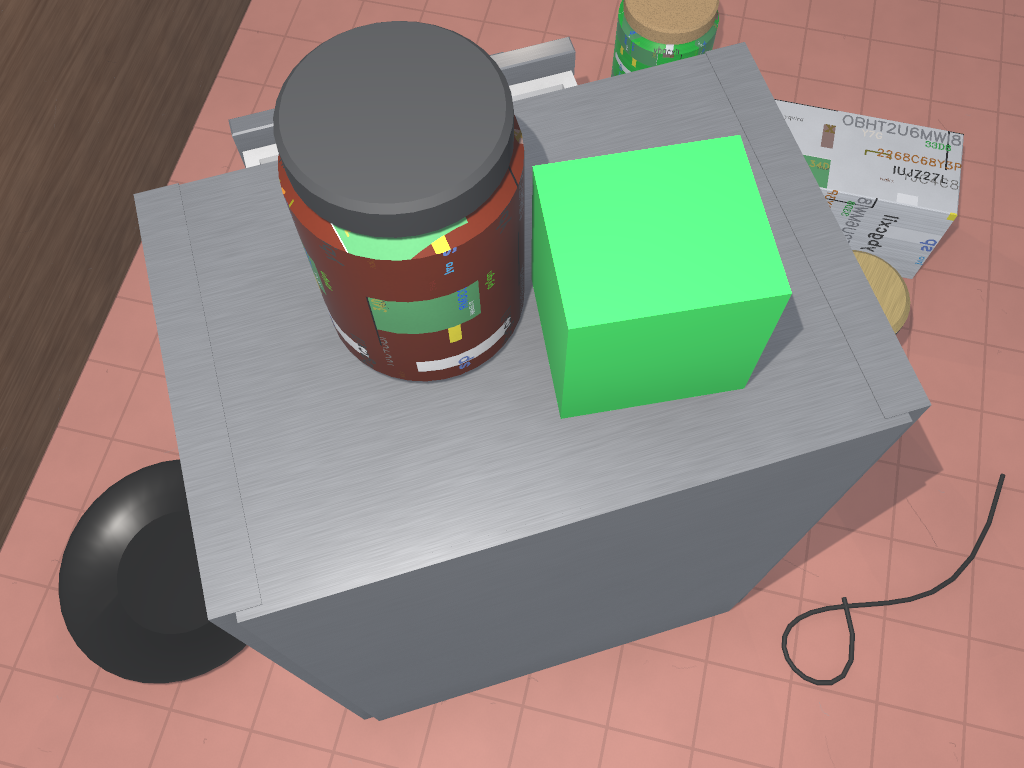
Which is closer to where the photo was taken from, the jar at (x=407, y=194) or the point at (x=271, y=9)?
The jar at (x=407, y=194)
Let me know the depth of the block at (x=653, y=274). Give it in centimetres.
Approximately 28.8 cm
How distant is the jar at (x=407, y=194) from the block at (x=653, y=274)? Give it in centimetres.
Approximately 7.8 cm
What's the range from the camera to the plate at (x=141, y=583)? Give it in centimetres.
Approximately 65.9 cm
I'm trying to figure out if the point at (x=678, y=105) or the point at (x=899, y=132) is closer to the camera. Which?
The point at (x=678, y=105)
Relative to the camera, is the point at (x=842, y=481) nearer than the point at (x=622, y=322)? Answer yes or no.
No
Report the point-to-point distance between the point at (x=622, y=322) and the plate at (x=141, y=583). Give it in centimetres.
Approximately 49.0 cm
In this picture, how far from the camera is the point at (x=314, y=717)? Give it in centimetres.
Approximately 62.7 cm
